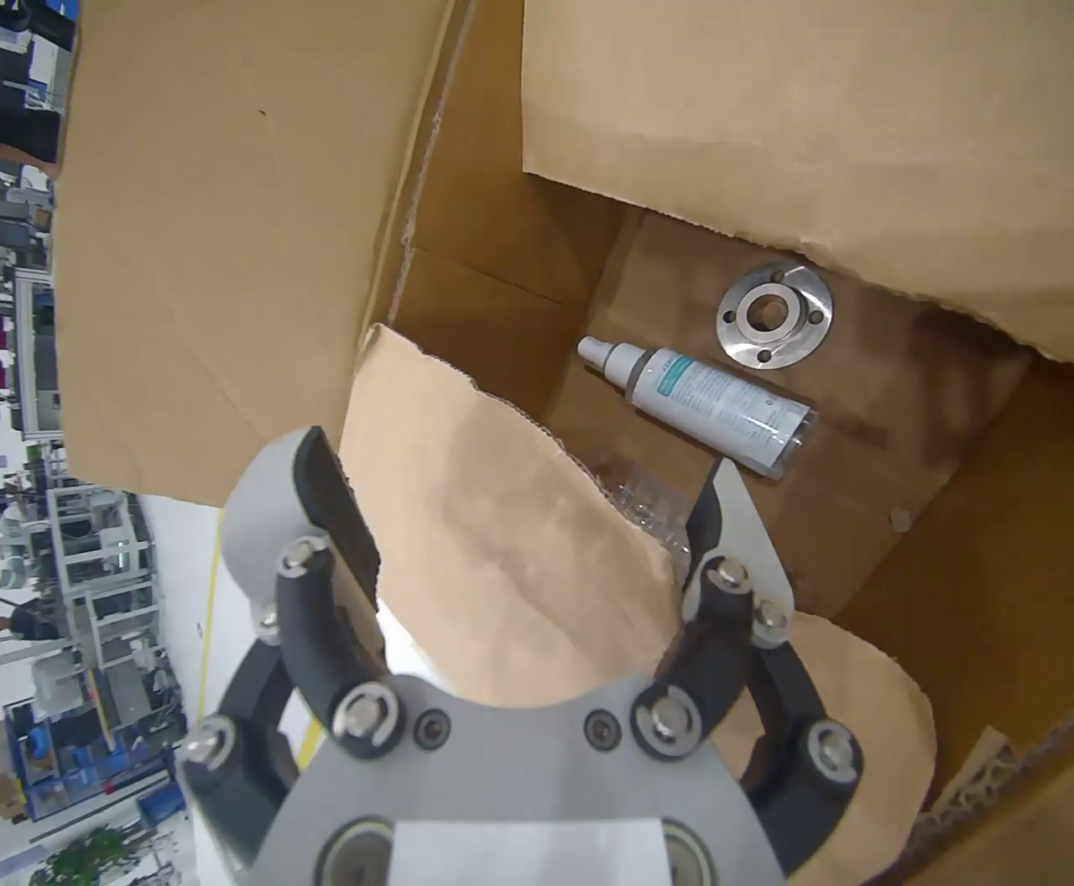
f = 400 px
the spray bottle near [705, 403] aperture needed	4 cm
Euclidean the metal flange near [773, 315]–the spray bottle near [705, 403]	6 cm
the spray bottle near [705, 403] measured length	14 cm
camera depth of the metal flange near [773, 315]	20 cm
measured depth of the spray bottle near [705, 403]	21 cm
